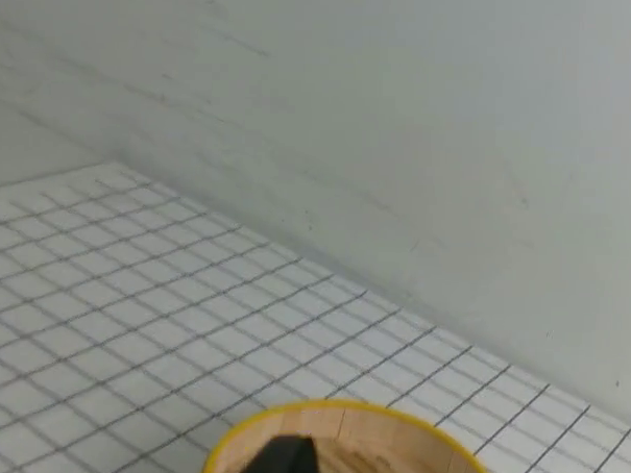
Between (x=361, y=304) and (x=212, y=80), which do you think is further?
(x=212, y=80)

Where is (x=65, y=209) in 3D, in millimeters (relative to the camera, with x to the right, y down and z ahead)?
(-295, -31, 1188)

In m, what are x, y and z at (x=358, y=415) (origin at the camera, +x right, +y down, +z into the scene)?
(0.034, 0.143, 0.758)

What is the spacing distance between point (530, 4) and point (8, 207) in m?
0.665

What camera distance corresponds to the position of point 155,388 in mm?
889

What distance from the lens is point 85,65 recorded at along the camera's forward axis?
4.237ft

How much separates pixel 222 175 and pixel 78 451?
1.520ft

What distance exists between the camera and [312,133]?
107.3 centimetres

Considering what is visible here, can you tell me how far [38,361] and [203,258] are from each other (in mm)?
249

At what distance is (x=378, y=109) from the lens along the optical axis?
3.297 ft

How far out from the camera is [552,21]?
33.29 inches

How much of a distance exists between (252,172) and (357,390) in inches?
13.85

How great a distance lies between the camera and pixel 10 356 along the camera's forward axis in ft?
2.995

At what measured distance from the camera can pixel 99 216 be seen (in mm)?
1185

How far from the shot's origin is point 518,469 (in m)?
0.821

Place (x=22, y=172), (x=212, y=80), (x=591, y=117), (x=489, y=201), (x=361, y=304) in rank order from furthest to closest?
(x=22, y=172), (x=212, y=80), (x=361, y=304), (x=489, y=201), (x=591, y=117)

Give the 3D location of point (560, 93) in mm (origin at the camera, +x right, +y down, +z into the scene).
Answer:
(227, -134, 861)

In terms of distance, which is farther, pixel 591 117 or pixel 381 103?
pixel 381 103

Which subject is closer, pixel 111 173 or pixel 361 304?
pixel 361 304

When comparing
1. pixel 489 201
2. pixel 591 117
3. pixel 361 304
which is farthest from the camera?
pixel 361 304

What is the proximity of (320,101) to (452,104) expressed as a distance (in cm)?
17.1

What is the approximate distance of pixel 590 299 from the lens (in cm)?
90.3

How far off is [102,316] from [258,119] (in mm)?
292
